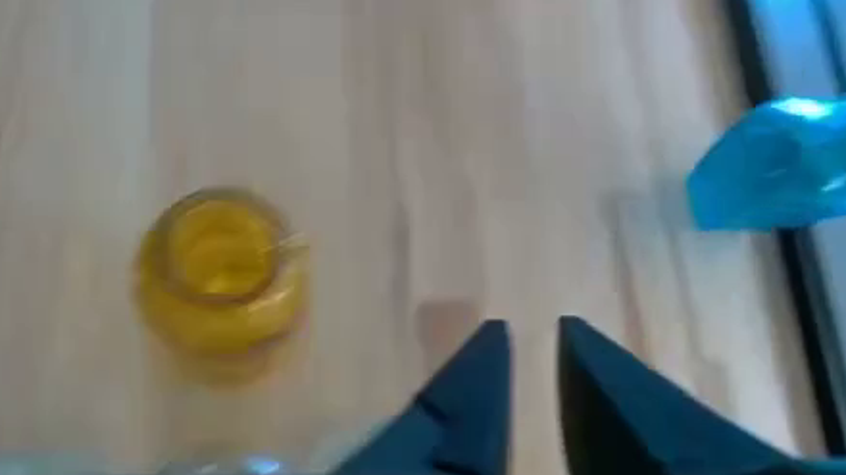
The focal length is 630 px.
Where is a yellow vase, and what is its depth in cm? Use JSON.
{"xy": [222, 274], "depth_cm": 18.4}
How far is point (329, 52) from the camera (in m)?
0.330
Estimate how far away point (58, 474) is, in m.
0.240
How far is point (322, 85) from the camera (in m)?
0.323
